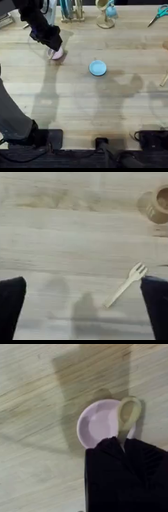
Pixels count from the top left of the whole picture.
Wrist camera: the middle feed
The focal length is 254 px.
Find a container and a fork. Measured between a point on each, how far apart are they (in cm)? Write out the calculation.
Container: at (161, 203), depth ~ 50.5 cm
Fork: at (126, 284), depth ~ 50.2 cm
Gap in the image plane ~ 17.4 cm
Depth gap = 50.5 - 50.2 = 0.3 cm
Straight-line distance = sqrt(gap in the image plane**2 + depth gap**2) = sqrt(17.4**2 + 0.3**2) = 17.4 cm
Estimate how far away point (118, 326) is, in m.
0.493
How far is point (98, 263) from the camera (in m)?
0.513
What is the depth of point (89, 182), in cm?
54.2
